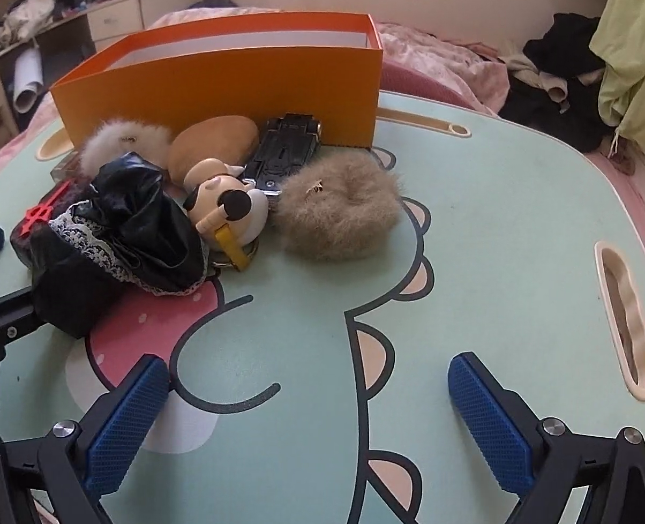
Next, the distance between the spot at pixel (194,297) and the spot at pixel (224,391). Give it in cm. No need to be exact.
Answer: Straight-line distance, the spot at pixel (194,297) to the spot at pixel (224,391): 4 centimetres.
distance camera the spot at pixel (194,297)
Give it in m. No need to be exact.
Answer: Seen from the camera, the spot at pixel (194,297) lies at a depth of 0.13 metres.
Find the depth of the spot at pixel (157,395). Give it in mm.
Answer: Along the camera's viewing axis, the spot at pixel (157,395) is 96 millimetres out.
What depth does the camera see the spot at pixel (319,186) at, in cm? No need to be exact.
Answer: From where the picture was taken, the spot at pixel (319,186) is about 13 centimetres away.
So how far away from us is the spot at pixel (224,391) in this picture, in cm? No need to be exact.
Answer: The spot at pixel (224,391) is at a depth of 11 centimetres.
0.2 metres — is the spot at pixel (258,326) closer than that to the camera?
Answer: Yes.
